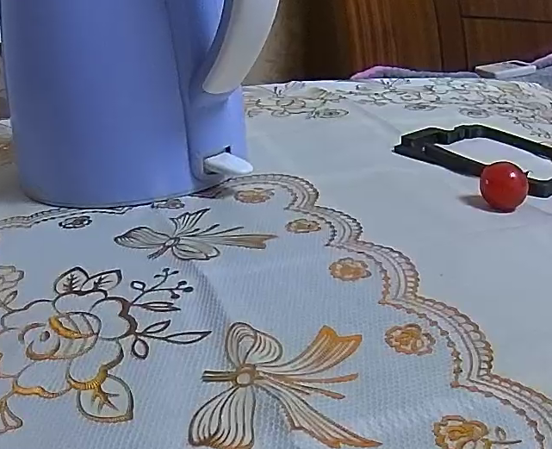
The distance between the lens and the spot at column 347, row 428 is 186 millimeters.
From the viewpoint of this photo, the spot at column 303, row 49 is 1045 millimeters away.
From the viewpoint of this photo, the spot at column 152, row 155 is 346 millimeters away.
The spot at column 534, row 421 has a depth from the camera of 187 millimeters.
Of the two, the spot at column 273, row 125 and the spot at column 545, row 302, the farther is the spot at column 273, row 125.
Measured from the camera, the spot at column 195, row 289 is 261 millimeters away.
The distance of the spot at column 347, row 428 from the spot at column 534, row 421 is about 62 millimeters.
